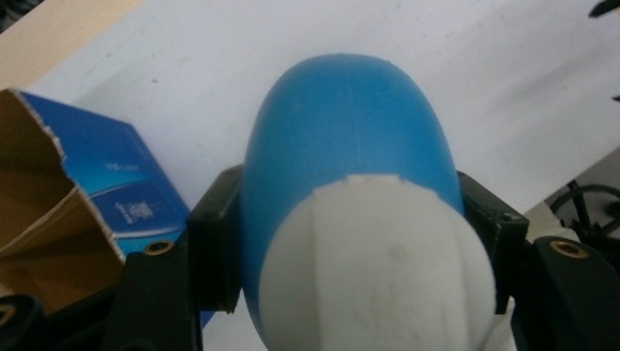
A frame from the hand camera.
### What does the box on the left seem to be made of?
Cardboard

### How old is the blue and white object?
I can't tell its age from the photo.

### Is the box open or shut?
The box is open.

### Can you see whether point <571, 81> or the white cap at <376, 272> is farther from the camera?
Point <571, 81>

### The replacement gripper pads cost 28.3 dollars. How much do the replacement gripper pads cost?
The replacement gripper pads cost 28.3 dollars.

